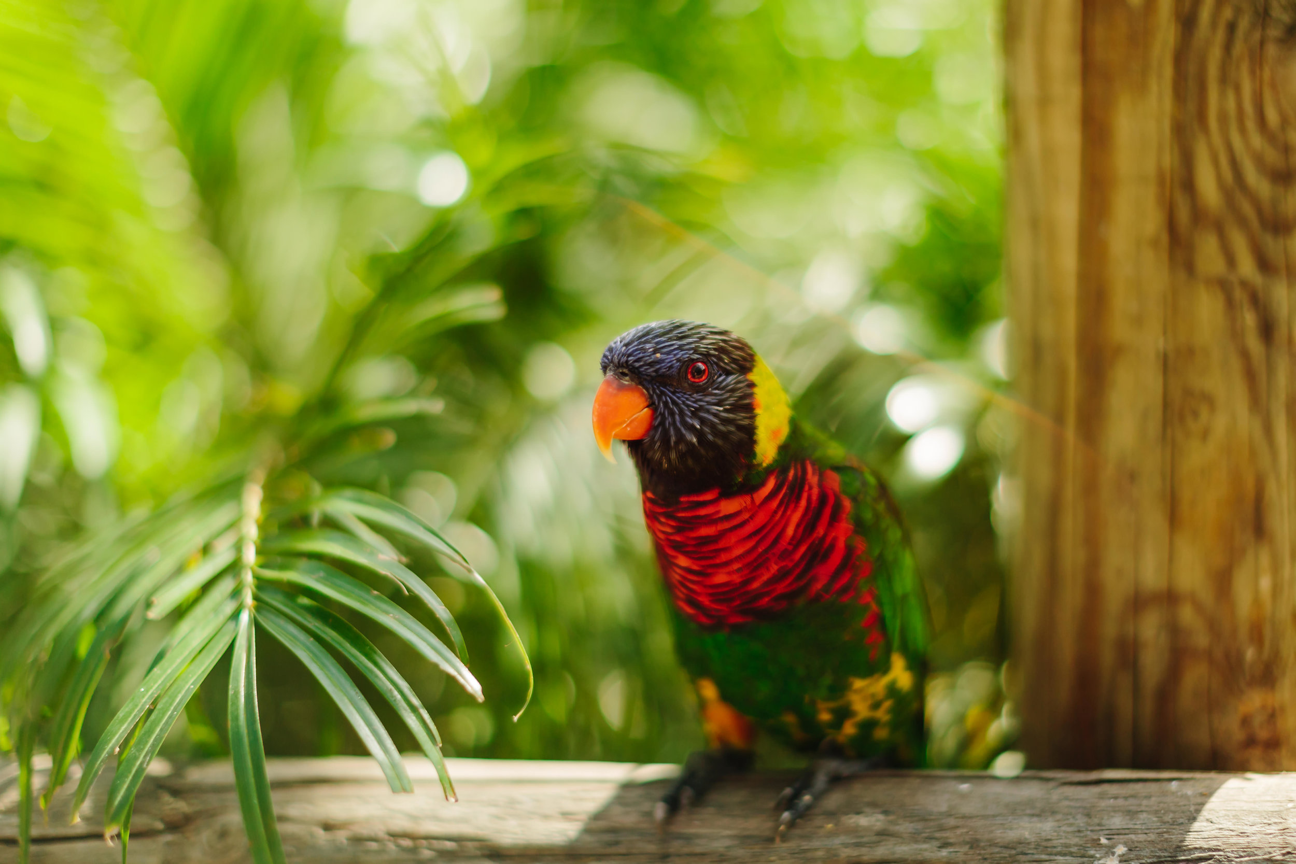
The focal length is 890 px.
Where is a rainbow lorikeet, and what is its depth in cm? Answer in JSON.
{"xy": [769, 562], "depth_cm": 29.2}
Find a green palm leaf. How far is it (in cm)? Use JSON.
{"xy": [371, 608], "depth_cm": 25.1}
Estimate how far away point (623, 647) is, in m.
0.393
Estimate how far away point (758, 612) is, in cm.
30.1
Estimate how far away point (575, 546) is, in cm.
38.2
